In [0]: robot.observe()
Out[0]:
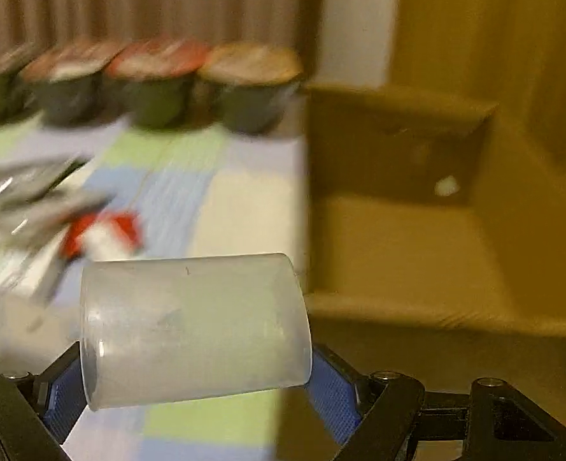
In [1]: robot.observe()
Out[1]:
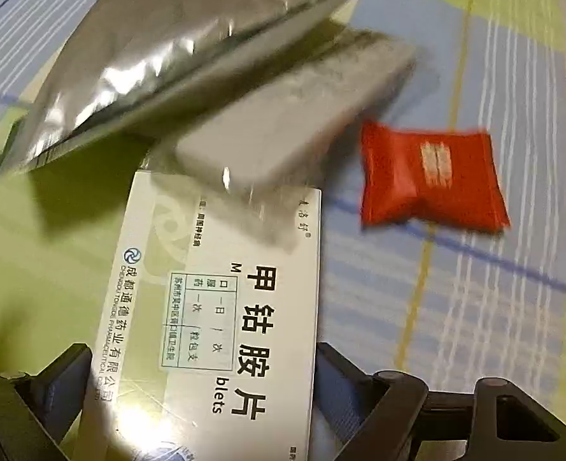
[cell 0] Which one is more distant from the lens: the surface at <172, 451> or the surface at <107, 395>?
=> surface at <172, 451>
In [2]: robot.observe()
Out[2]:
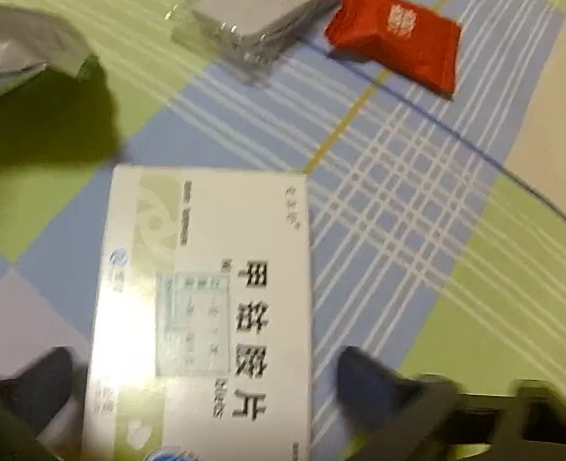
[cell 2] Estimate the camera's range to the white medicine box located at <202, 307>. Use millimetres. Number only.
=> 130
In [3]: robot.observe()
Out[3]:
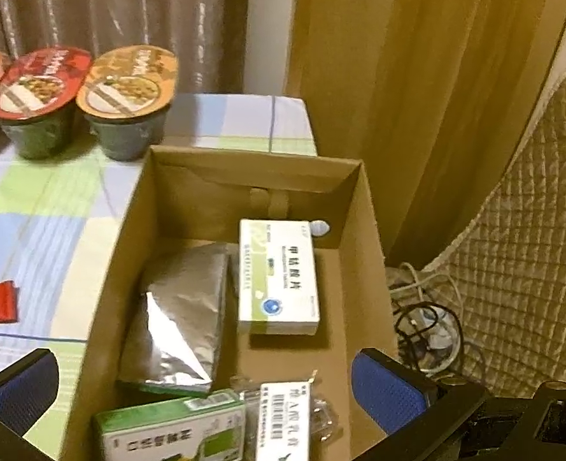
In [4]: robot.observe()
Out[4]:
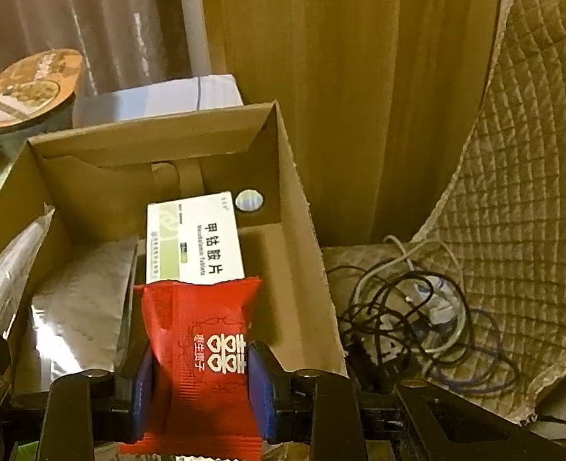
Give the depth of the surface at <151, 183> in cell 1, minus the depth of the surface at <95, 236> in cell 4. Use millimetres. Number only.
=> -280
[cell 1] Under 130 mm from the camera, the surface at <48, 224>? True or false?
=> False.
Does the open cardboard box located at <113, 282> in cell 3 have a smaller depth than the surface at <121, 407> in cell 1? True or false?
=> False.
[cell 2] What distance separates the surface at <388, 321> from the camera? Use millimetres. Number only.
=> 179
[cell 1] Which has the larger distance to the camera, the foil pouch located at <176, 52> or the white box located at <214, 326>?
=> foil pouch
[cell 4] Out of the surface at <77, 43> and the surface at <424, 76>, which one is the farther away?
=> surface at <77, 43>
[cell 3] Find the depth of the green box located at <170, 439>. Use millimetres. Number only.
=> 314
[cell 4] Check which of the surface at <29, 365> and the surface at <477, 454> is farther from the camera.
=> surface at <29, 365>
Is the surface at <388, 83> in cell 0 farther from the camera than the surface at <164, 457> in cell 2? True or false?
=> True.
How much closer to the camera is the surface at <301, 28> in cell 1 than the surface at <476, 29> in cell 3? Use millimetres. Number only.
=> 521
